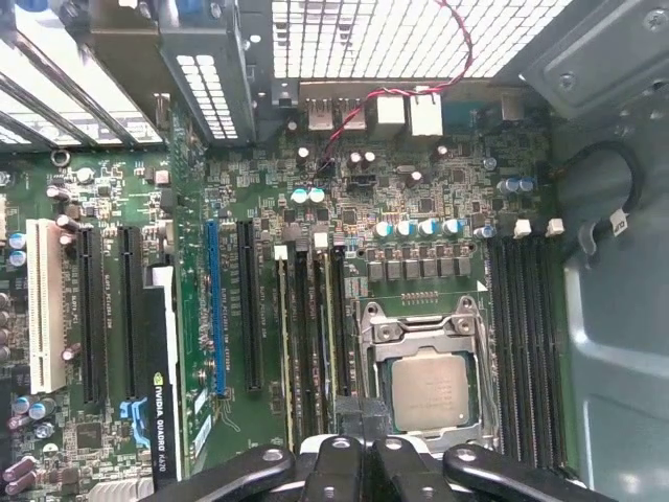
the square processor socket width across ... 0.043 meters.
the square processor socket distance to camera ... 0.229 meters.
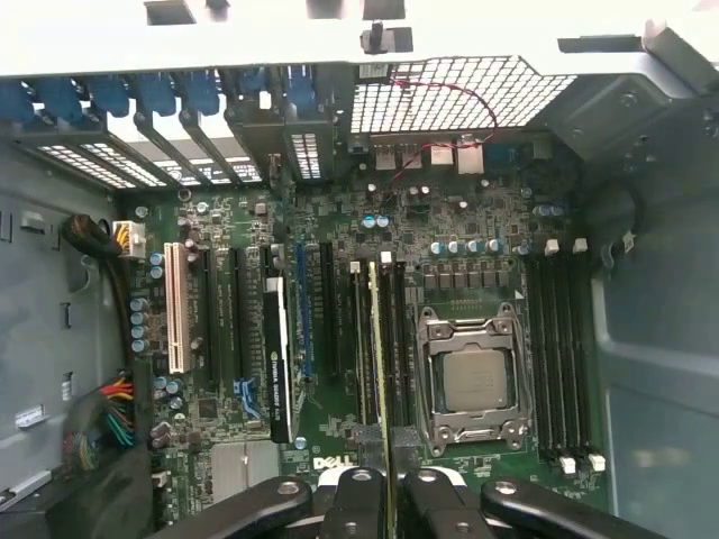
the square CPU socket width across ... 0.043 meters.
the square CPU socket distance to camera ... 0.303 meters.
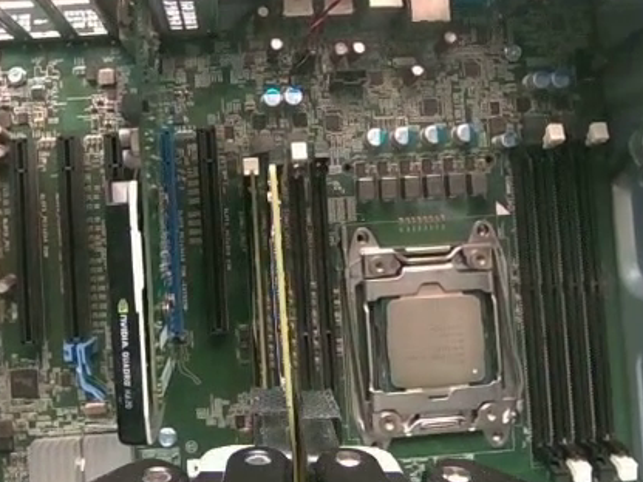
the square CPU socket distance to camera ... 0.271 meters.
